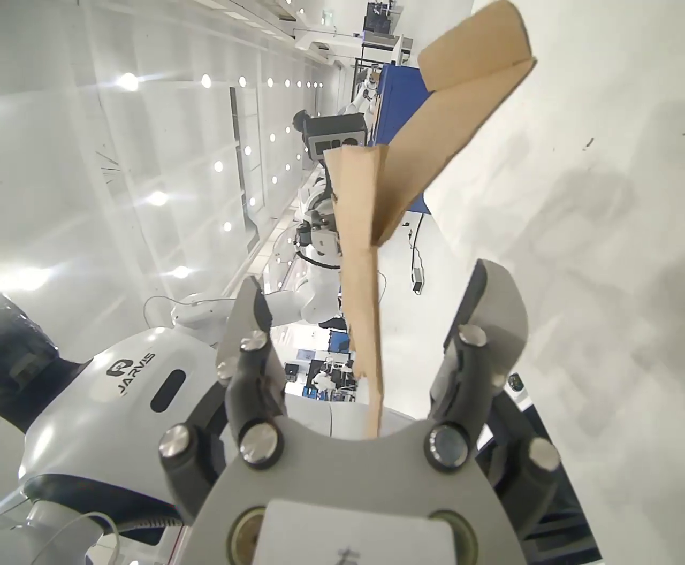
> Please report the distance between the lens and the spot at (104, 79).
Roughly 9.2 feet.
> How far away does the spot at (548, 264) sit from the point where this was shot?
Around 0.8 feet.
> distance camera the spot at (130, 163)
Roughly 10.7 feet from the viewpoint.
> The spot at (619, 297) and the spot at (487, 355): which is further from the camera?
The spot at (619, 297) is deeper.
